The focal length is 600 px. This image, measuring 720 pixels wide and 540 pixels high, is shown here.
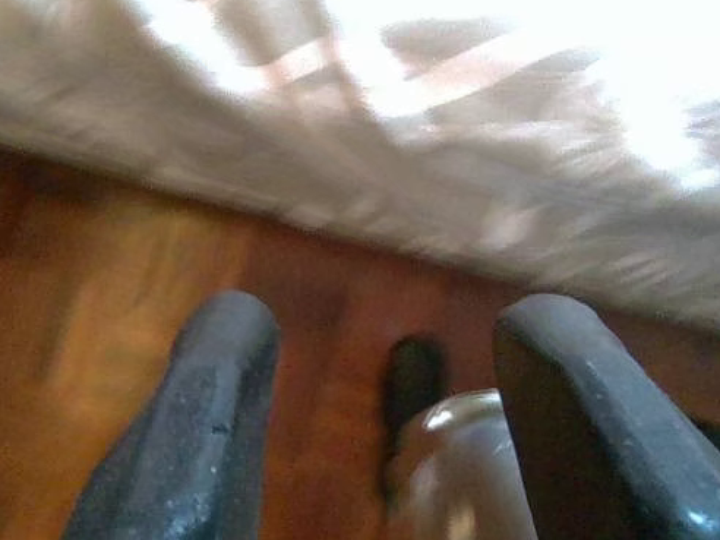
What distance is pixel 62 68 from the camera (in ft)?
0.990

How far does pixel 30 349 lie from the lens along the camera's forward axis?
27.71 inches

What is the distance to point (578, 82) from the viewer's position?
0.901 ft

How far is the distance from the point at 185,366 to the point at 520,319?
0.052 m

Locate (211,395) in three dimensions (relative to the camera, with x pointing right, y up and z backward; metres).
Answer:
(-0.017, -0.015, -0.068)

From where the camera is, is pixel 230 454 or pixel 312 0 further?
pixel 312 0

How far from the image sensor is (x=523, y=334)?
0.296 feet

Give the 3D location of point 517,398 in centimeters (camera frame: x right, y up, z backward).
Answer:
(2.5, -2.0, -9.4)

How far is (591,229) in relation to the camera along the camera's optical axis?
0.324 m

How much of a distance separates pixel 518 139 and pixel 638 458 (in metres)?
0.242

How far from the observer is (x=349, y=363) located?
0.688m

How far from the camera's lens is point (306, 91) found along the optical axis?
11.35 inches

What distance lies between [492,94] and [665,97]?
3.04 inches

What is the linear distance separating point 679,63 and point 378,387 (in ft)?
1.606

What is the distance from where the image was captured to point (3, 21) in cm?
29.2

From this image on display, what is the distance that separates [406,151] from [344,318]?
16.25 inches

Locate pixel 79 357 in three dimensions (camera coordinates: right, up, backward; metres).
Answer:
(-0.340, -0.106, -0.697)

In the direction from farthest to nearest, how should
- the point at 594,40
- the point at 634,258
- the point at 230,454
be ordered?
the point at 634,258 → the point at 594,40 → the point at 230,454

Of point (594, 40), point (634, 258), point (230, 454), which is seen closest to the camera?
point (230, 454)

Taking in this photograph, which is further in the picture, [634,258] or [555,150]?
[634,258]

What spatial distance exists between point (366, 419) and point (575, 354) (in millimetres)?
627

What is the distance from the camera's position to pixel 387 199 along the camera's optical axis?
340 mm
